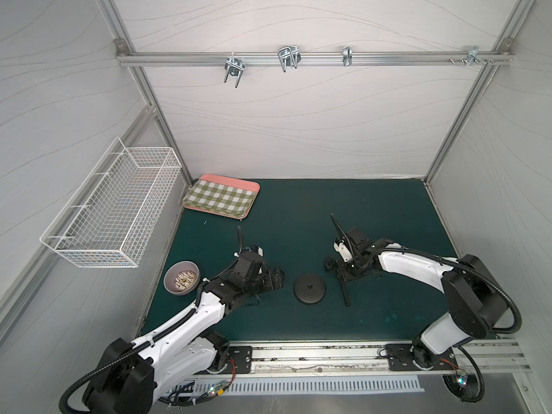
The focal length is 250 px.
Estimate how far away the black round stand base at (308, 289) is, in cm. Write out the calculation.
Endpoints: (292, 289), (325, 289)
Real size ≈ 11.6 cm
Size in the image = 325 − 292 = 33 px
Depth = focal length × real size ÷ size in the image = 250 × 11.6 ÷ 33 = 87.9 cm
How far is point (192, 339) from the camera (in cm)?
50.9
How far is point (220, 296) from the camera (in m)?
0.583
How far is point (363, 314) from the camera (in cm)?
84.7
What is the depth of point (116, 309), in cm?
77.0
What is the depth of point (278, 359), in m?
0.767
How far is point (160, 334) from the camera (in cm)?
45.6
